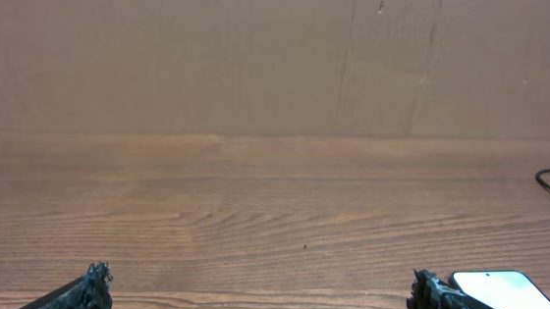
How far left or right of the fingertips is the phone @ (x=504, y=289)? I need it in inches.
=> Should be 8.9in to the right.
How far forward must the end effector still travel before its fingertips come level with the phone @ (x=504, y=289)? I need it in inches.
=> 5.9in forward.
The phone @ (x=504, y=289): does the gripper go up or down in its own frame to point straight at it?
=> Shift down.
